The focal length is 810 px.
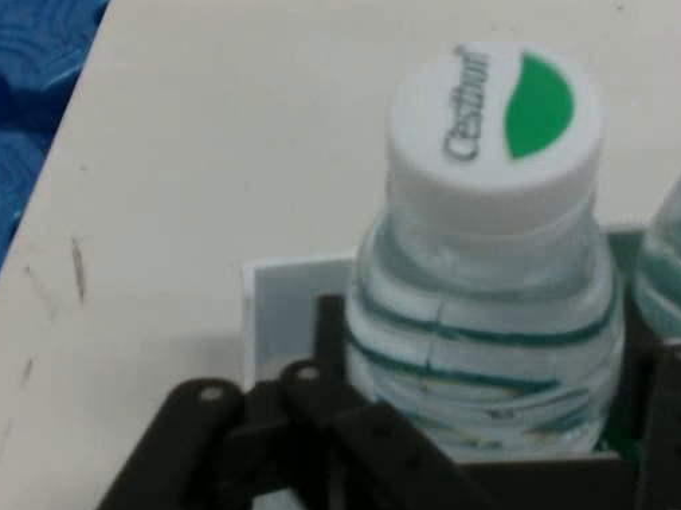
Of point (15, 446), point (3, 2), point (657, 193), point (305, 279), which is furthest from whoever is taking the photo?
point (3, 2)

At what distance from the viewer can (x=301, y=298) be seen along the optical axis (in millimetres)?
248

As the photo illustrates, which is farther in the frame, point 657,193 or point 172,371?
point 657,193

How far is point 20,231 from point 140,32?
0.129m

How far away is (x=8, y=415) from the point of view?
300mm

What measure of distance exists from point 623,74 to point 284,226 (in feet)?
0.575

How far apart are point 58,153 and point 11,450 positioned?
0.141 m

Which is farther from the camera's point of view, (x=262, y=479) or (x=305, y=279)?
(x=305, y=279)

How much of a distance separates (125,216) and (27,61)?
0.158 meters

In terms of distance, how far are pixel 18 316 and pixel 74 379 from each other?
40 millimetres

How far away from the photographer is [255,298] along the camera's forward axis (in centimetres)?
23.6

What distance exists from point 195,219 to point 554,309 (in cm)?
22.3

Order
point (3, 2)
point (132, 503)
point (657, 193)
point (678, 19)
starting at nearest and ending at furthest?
1. point (132, 503)
2. point (657, 193)
3. point (678, 19)
4. point (3, 2)

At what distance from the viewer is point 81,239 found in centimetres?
34.3

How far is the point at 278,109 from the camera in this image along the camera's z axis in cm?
38.0

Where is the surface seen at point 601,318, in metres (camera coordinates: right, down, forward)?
(0.049, 0.012, 0.153)

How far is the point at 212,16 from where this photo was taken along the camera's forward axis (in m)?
0.419

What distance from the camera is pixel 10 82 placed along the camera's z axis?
0.442m

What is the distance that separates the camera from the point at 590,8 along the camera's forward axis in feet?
1.330

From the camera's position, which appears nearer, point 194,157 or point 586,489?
point 586,489

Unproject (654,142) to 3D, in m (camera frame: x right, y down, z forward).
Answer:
(0.136, -0.049, 0.355)

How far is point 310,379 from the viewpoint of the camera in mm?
144

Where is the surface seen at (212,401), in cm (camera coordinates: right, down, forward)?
(-2.2, 2.5, 13.8)
